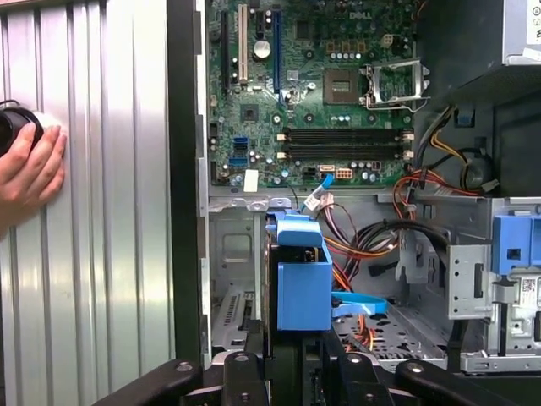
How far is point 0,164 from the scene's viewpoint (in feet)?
1.16

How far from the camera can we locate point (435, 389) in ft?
0.31

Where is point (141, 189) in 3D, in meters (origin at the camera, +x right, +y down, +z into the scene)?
(-0.162, -0.023, 0.419)

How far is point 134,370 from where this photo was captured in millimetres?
432

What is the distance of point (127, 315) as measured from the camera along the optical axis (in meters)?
0.43

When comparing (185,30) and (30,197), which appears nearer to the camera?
(185,30)

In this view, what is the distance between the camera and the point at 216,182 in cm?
40.1

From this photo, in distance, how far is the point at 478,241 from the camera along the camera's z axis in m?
0.28

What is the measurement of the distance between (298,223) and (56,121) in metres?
0.41

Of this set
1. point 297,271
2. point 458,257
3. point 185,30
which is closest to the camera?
point 297,271

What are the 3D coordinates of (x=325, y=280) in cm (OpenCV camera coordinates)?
(2.0, 2.7, 12.3)

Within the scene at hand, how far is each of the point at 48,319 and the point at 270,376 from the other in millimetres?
419

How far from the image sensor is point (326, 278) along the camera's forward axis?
12.3 centimetres

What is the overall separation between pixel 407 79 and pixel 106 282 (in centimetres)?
45.0

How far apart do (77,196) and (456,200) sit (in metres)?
0.43

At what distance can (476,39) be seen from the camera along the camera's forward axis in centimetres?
29.1

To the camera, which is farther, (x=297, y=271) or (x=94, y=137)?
(x=94, y=137)

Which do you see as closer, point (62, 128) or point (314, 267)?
point (314, 267)

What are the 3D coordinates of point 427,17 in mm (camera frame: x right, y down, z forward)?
(179, -217, 377)

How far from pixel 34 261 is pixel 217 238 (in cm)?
23.5

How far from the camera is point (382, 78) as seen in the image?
39.6cm

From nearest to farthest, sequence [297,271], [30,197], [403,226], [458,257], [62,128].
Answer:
1. [297,271]
2. [458,257]
3. [403,226]
4. [30,197]
5. [62,128]

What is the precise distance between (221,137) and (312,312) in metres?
0.31
